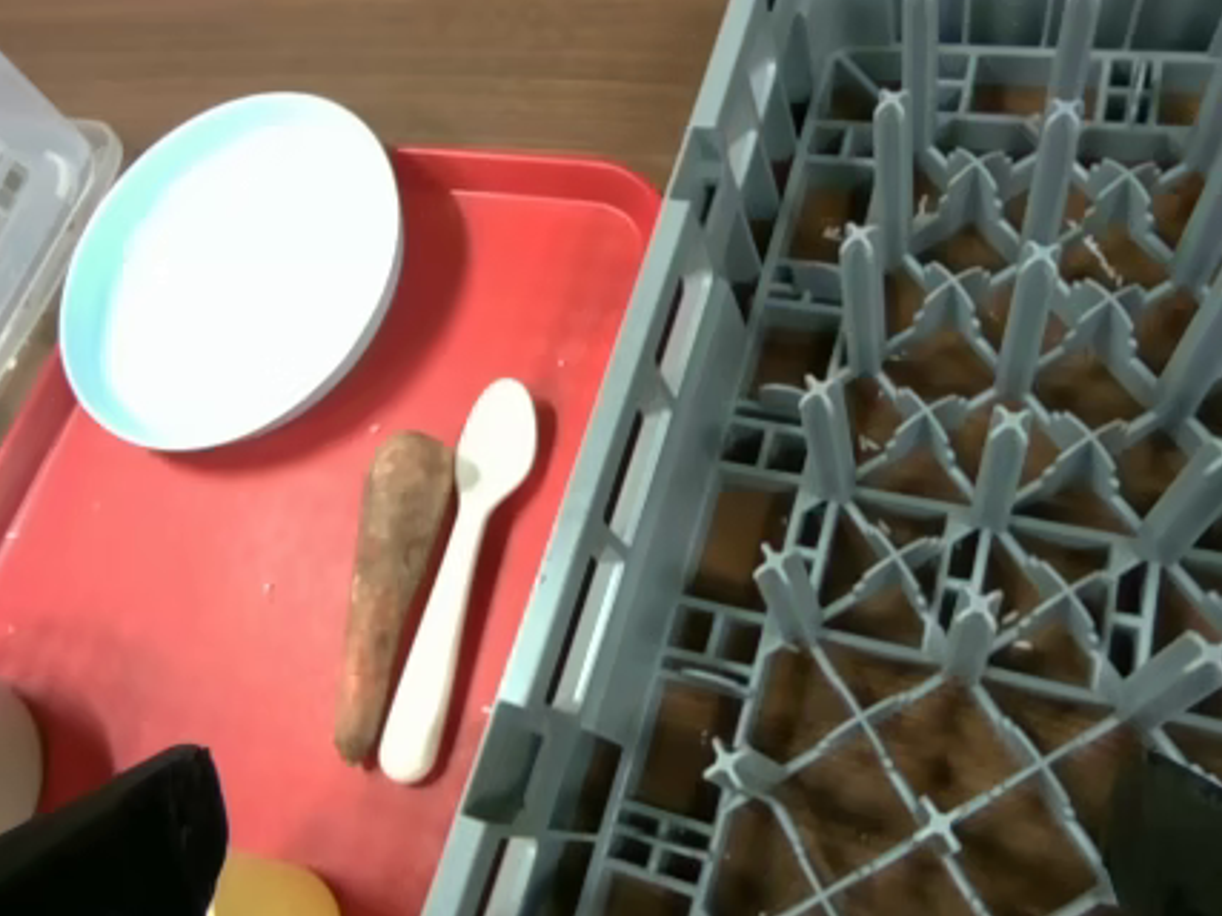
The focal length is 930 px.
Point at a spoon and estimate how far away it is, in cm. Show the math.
Pixel: (496, 445)
Endpoints: (390, 776), (518, 384)
Span in the image = √((518 - 390)² + (776 - 384)²) = 412 px
Actual span ≈ 15.8 cm
Distance from the camera = focal length · actual span / span in the image = 930 · 15.8 / 412 = 35.7 cm
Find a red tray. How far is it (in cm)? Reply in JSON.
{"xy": [135, 588], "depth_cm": 40.1}
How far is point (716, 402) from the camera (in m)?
0.33
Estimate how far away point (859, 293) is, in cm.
29.8
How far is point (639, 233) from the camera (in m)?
0.41
